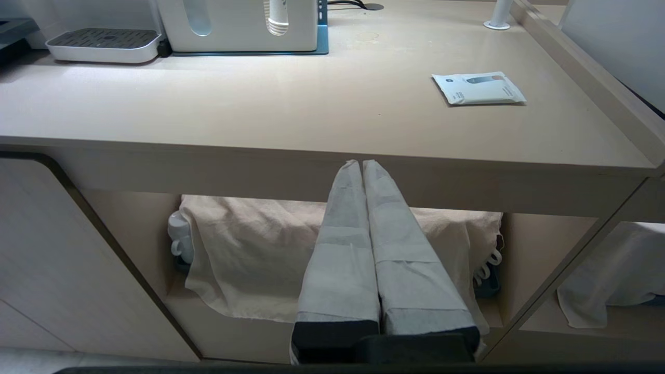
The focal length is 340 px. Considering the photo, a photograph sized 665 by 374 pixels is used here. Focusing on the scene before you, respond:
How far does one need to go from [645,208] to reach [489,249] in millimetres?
310

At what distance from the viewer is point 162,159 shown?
46.2cm

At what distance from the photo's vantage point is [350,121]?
0.481m

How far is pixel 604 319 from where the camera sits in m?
0.775

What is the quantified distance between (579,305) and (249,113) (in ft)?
2.791

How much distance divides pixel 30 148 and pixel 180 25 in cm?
31.1

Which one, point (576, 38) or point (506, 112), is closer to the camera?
point (506, 112)

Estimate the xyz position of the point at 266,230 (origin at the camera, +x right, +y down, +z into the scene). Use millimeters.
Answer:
(-150, 91, 772)

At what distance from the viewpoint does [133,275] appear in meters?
0.701

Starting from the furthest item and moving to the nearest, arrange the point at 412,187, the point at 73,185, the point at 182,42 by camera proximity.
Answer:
the point at 182,42, the point at 73,185, the point at 412,187

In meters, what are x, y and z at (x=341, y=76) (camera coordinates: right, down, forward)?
(0.016, -0.197, 0.582)

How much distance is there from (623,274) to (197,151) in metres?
0.887

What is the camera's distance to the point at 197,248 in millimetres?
784

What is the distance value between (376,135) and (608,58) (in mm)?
448

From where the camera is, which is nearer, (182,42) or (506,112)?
(506,112)

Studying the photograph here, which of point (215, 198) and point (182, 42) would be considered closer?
point (182, 42)

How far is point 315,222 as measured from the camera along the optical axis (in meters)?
0.757

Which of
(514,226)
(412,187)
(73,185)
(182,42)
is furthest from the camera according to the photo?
(514,226)

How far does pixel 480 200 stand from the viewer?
47.2 cm

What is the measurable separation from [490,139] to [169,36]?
58.0 centimetres

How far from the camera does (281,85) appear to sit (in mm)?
557

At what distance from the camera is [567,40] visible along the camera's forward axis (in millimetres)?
641

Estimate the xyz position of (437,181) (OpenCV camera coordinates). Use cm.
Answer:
(14.1, -1.2, 45.2)
